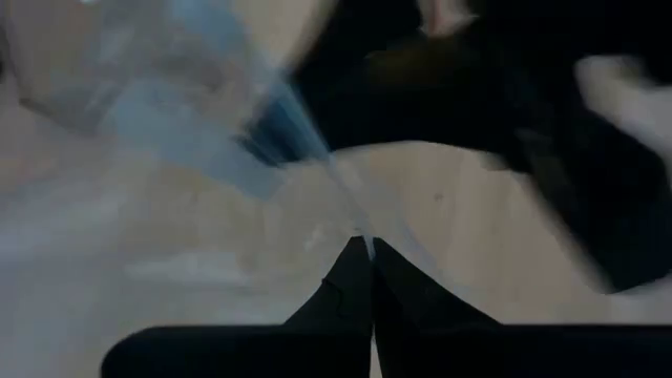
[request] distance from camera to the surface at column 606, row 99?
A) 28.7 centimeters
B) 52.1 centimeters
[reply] A)
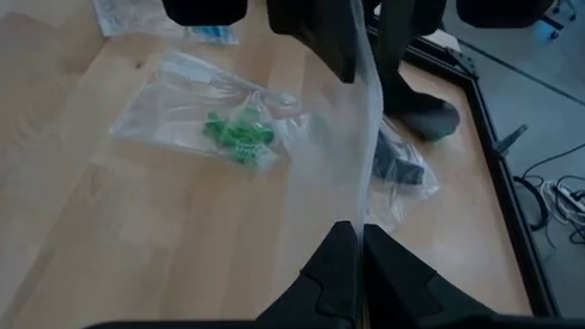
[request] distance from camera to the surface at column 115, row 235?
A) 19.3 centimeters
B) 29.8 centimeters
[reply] B)
